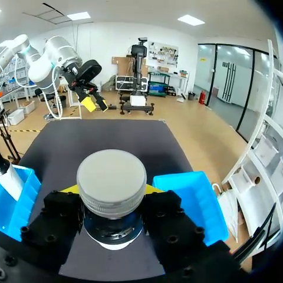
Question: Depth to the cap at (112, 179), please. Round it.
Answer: 7 centimeters

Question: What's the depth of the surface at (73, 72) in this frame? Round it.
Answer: 30 centimeters

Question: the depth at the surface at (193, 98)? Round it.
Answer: 401 centimeters

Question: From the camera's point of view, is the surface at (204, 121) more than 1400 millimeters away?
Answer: yep

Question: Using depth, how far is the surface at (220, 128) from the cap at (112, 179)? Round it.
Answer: 325 centimeters

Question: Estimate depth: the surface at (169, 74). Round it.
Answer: 383 centimeters

